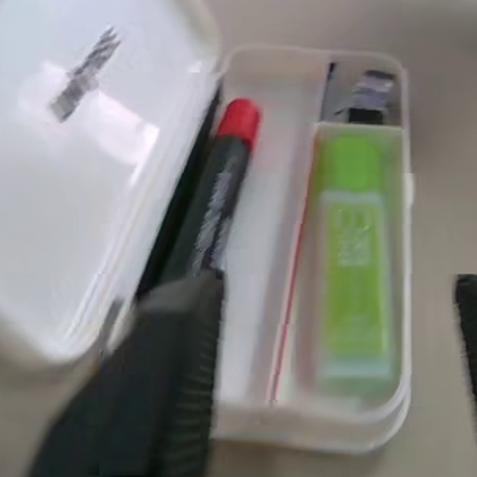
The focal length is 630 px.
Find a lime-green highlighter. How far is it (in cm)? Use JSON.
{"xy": [354, 358], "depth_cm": 17.5}
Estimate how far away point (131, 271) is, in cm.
18.7
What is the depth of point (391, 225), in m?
0.219
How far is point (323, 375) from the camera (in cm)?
17.4
